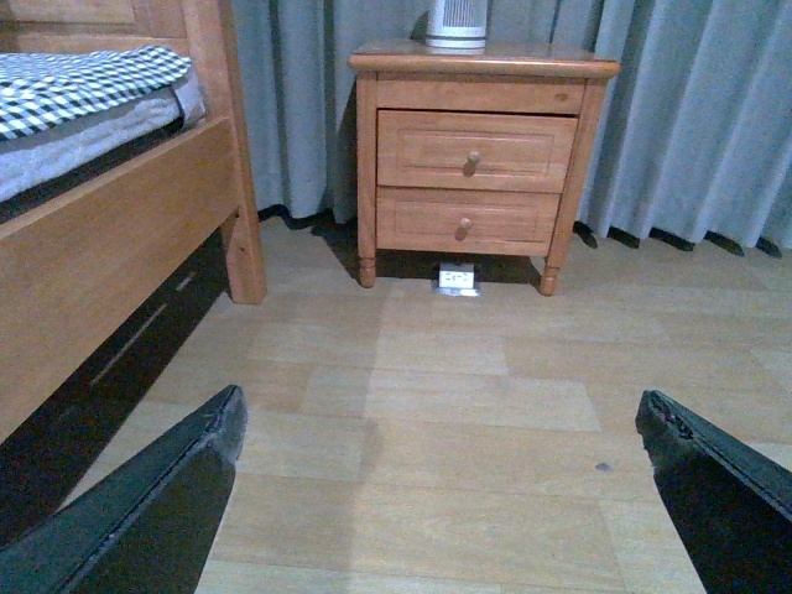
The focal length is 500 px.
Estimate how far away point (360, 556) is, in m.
0.592
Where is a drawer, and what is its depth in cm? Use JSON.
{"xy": [427, 149], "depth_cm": 94.7}
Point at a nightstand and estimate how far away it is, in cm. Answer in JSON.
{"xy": [474, 141], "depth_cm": 93.6}
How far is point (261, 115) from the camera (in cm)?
117.3
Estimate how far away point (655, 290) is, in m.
1.157
